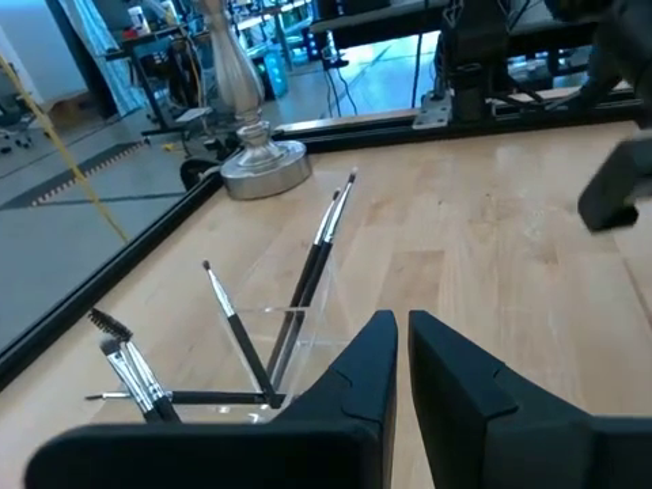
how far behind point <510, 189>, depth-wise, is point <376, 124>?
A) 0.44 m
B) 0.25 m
B) 0.25 m
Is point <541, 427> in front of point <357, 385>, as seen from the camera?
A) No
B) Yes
B) Yes
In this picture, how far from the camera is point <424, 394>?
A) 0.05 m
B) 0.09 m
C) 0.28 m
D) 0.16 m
B) 0.09 m
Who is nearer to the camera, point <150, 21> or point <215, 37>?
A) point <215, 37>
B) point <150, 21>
A) point <215, 37>
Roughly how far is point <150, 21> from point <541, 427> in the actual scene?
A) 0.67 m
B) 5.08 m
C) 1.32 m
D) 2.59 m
B) 5.08 m
